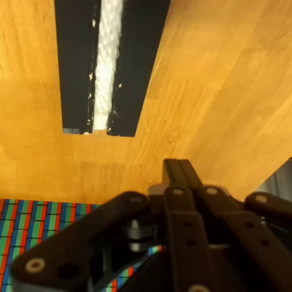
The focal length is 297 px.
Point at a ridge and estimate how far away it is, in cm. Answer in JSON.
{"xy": [109, 48], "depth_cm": 20.0}
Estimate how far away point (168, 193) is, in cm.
12.7
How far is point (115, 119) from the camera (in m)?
0.259
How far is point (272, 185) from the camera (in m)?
1.026
